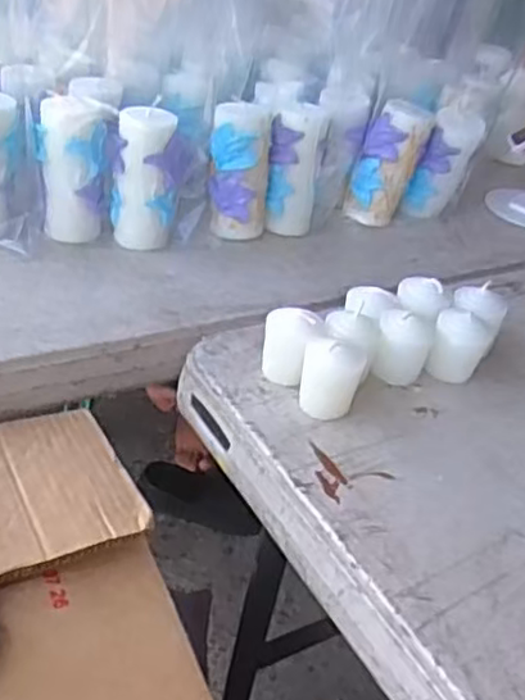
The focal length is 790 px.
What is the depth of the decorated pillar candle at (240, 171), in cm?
67.9
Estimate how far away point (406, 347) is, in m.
0.527
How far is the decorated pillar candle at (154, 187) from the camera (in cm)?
64.5
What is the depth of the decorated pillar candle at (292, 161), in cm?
69.8
